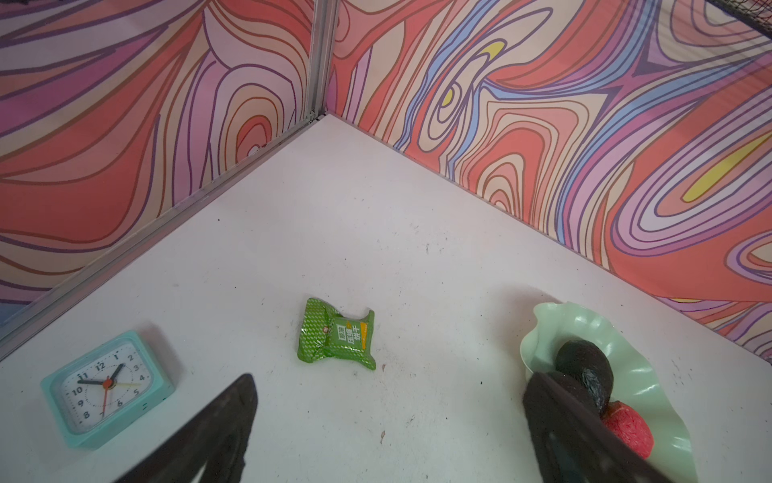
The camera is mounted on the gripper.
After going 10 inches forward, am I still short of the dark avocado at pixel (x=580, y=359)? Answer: No
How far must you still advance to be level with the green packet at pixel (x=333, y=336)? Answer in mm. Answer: ~165 millimetres
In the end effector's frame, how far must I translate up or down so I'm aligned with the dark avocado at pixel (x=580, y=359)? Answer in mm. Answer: Down: 213 millimetres
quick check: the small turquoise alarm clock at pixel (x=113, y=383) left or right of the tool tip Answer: Left
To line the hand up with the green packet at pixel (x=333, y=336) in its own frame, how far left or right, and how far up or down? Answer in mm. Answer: Left: 58 millimetres, down: 142 millimetres
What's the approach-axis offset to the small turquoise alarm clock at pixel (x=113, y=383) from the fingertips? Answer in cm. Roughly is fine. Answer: ~9 centimetres
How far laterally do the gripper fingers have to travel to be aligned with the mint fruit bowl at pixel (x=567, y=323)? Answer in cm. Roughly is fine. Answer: Right: 27 centimetres
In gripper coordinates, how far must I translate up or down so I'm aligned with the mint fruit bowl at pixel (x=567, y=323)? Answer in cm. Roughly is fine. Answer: Down: 20 centimetres
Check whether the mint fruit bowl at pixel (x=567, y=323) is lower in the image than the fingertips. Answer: No
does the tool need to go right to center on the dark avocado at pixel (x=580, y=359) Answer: Yes
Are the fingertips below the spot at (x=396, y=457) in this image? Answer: No
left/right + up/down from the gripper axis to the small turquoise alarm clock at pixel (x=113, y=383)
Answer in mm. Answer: Left: 220 millimetres, down: 109 millimetres
